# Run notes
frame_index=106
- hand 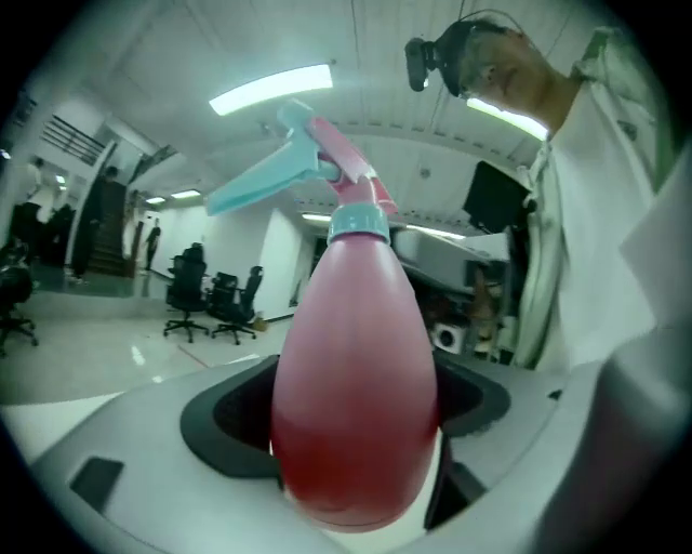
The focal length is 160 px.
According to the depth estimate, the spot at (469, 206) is 42.4 inches from the camera.
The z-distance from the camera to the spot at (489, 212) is 38.7 inches.
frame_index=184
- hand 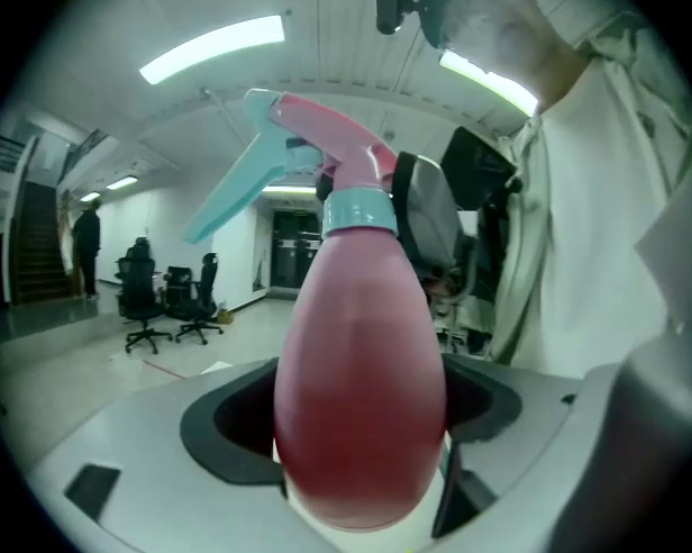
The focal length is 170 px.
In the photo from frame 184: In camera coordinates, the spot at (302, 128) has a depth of 3.1 inches.
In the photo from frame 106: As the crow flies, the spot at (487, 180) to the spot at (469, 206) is 9.8 inches.
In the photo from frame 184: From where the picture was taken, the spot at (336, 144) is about 3.2 inches away.
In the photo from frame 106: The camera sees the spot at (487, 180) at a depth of 35.8 inches.
